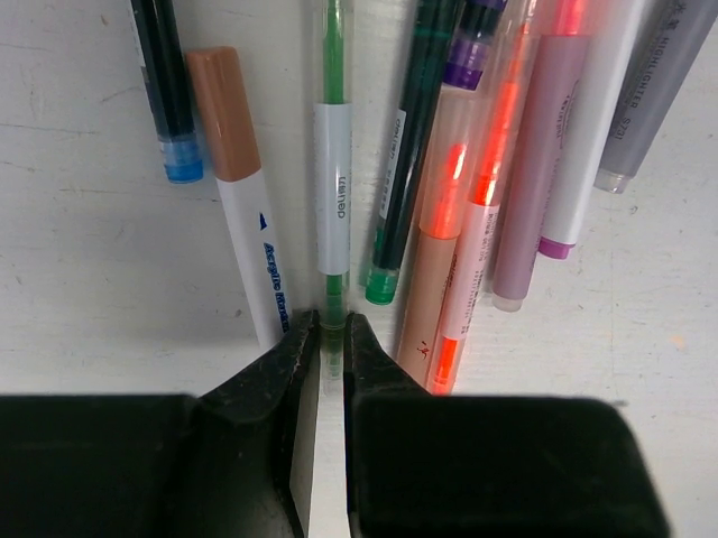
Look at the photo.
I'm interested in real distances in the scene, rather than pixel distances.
How far do you reckon the point at x=539, y=353 is from the point at x=477, y=237?
Answer:
About 6.6 cm.
How far do you reckon the point at x=411, y=313 is from the point at x=322, y=374?
Answer:
About 4.2 cm.
How far do you reckon the point at x=287, y=382 is from the point at x=194, y=35?
Answer:
About 8.4 cm.
What's the depth to the point at x=411, y=313?
Answer:
About 14.4 cm.
Depth to the point at x=287, y=382, please.
Answer:
About 8.7 cm.
What's the distance from my viewpoint to the point at x=322, y=374?
Answer:
About 16.1 cm.
